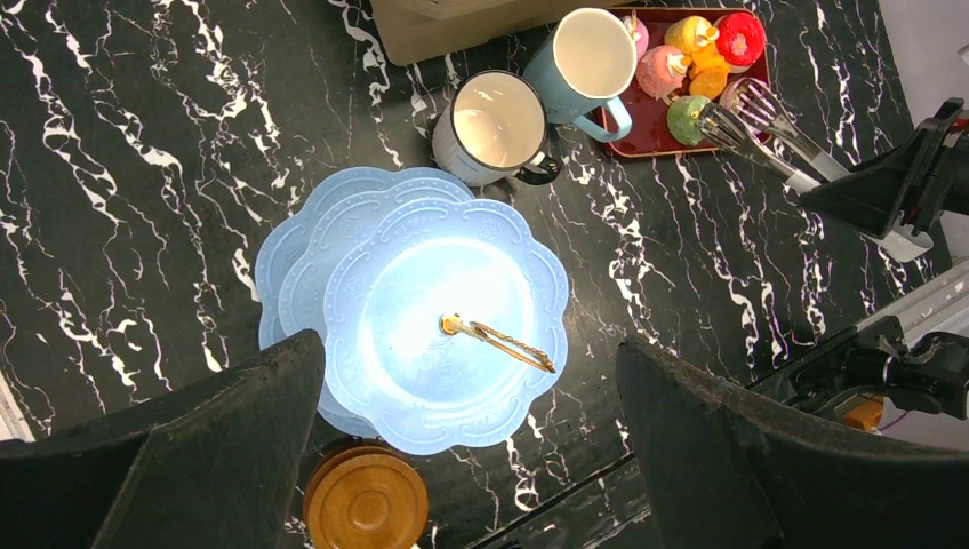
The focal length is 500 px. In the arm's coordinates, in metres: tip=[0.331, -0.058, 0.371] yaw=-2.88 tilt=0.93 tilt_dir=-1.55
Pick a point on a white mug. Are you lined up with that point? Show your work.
White mug: pixel (489, 132)
Spot straight below the gripper: (395, 313)
Gap right in the image ~ 0.096 m
Gap up in the image ~ 0.149 m
Image right, in the arm's axes = (cos(yaw), sin(yaw)) = (cos(-2.88), sin(-2.88)) = (-0.966, -0.259)
Image up, in the arm's axes = (-sin(yaw), cos(yaw)) = (0.259, -0.966)
Move = gap right * image right + gap up * image up = 0.096 * (-0.966, -0.259) + 0.149 * (0.259, -0.966) = (-0.054, -0.169) m
Target = tip + move = (0.331, -0.058) + (-0.054, -0.169) = (0.277, -0.227) m
Length of the move = sqrt((-0.054)**2 + (-0.169)**2) = 0.177 m
Lined up (within 0.02 m)? 0.177 >= 0.02, so no
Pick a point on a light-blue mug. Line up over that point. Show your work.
Light-blue mug: pixel (579, 71)
Spot straight below the gripper: (395, 313)
Gap right in the image ~ 0.176 m
Gap up in the image ~ 0.208 m
Image right, in the arm's axes = (cos(yaw), sin(yaw)) = (cos(-2.88), sin(-2.88)) = (-0.966, -0.259)
Image up, in the arm's axes = (-sin(yaw), cos(yaw)) = (0.259, -0.966)
Move = gap right * image right + gap up * image up = 0.176 * (-0.966, -0.259) + 0.208 * (0.259, -0.966) = (-0.116, -0.247) m
Target = tip + move = (0.331, -0.058) + (-0.116, -0.247) = (0.215, -0.305) m
Length of the move = sqrt((-0.116)**2 + (-0.247)**2) = 0.273 m
Lined up already (within 0.02 m)? 0.273 >= 0.02, so no
